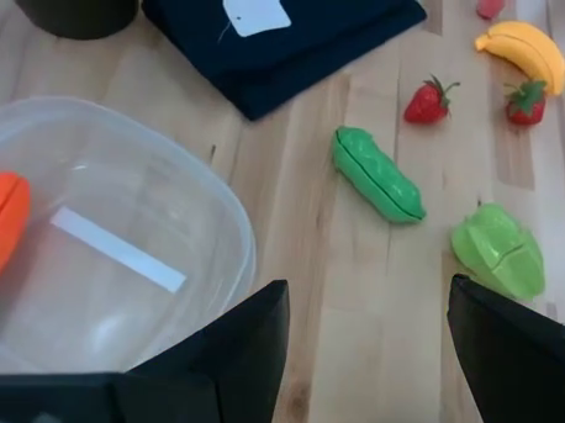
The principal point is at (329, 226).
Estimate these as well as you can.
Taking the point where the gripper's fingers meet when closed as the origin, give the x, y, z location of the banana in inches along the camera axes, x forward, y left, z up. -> (10.8, -7.0, 7.3)
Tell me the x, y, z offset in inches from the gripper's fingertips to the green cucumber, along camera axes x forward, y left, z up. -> (7.0, -1.0, 2.2)
